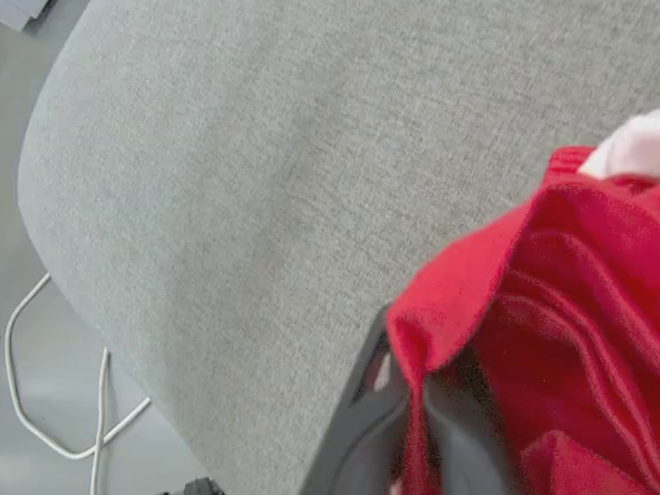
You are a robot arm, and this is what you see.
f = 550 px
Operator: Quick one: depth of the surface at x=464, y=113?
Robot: 17.6 cm
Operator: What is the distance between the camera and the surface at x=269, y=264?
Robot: 22.3 cm
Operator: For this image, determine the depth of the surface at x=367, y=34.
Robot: 21.3 cm
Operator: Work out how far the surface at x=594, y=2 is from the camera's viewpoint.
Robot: 15.8 cm
